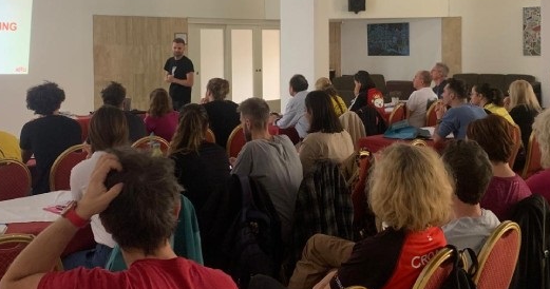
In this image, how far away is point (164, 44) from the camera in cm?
1237

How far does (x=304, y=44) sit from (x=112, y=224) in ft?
29.7

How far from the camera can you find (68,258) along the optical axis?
11.7 feet

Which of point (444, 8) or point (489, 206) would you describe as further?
point (444, 8)

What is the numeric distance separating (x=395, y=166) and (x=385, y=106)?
755 centimetres

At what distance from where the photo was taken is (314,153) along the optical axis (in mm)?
4651

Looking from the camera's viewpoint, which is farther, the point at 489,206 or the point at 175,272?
the point at 489,206

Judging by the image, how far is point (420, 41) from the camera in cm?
1529

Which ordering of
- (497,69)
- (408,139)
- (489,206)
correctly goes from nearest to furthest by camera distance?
(489,206), (408,139), (497,69)

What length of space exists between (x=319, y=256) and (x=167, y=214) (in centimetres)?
128

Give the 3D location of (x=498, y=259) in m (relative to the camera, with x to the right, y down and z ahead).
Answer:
(0.81, 0.42, 2.68)

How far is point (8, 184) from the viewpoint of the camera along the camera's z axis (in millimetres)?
4349

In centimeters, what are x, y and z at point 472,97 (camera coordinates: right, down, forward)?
(186, -44, 700)

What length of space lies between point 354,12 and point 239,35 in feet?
7.97

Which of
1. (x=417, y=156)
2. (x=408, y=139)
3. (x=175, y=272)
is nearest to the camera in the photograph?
(x=175, y=272)

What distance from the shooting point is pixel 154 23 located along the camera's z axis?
39.9 ft

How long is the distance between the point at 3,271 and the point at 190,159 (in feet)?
4.58

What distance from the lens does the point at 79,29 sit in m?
11.1

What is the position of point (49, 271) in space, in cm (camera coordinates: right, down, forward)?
(-59, 33, 191)

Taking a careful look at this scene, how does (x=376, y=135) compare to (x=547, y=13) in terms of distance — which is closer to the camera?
(x=376, y=135)

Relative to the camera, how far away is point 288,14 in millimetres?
10919

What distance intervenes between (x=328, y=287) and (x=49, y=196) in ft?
7.32

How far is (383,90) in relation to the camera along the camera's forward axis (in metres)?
15.2
